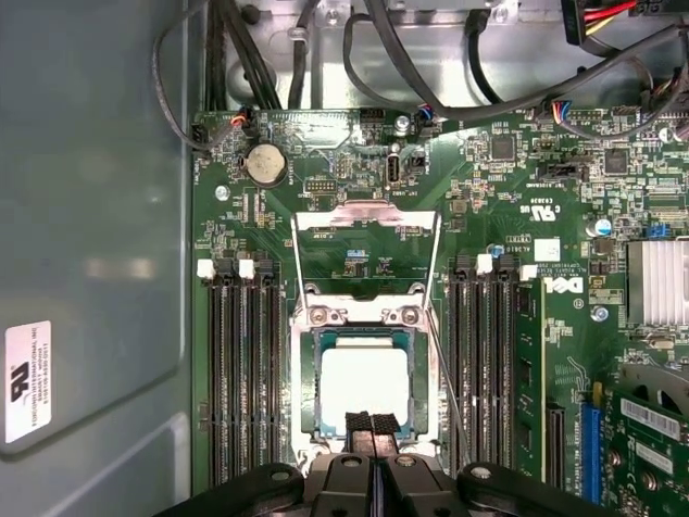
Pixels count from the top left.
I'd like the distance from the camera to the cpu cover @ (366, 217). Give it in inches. 8.7
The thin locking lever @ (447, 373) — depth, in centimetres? 21.6
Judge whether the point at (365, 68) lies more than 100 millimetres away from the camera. Yes
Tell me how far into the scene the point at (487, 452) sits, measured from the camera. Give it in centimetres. 21.7
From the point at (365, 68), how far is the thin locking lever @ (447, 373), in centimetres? 17.1
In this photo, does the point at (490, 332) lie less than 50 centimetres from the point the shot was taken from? Yes
